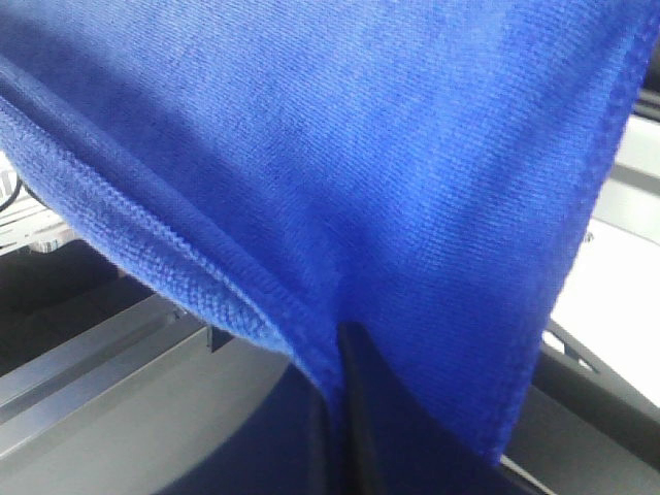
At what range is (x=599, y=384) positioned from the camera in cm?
25.1

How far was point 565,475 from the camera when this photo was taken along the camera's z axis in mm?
276

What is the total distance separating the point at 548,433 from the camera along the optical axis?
0.28 metres

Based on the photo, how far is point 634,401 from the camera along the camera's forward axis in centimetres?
24.5
